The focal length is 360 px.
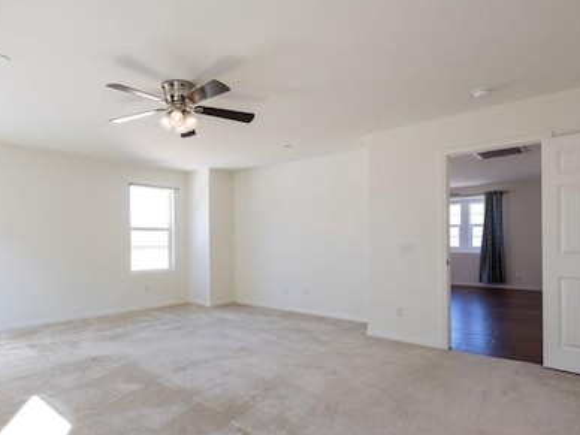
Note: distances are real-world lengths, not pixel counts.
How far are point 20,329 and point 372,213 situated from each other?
4.89 metres

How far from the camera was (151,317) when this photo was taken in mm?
5278

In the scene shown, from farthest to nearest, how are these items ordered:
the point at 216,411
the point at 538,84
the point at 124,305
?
the point at 124,305, the point at 538,84, the point at 216,411

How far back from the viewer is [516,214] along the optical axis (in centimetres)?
981

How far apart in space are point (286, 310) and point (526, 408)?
12.6 ft

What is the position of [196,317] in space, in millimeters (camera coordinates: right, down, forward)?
(-1481, 1563, 5372)

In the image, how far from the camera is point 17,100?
10.1 ft

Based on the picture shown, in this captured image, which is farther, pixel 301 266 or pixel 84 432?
pixel 301 266

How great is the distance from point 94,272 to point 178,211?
6.46ft

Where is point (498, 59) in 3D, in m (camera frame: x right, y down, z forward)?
(1.45, -1.13, 3.05)

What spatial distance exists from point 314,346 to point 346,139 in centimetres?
268

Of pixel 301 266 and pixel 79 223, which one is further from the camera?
pixel 301 266

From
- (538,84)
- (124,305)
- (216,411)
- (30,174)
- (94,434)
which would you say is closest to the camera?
(94,434)

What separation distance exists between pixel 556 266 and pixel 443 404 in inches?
70.3

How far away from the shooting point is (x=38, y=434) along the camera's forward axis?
1.93 metres

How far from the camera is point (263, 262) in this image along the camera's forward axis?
6590 millimetres

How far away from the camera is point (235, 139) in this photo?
187 inches

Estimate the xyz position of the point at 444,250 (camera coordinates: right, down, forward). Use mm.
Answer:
(1606, 384, 4286)

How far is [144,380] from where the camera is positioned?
9.37 ft

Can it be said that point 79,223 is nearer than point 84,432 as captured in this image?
No

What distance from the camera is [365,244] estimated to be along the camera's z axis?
18.2 feet

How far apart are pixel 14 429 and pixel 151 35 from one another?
8.74 feet

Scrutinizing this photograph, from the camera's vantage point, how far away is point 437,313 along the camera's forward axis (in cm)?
428
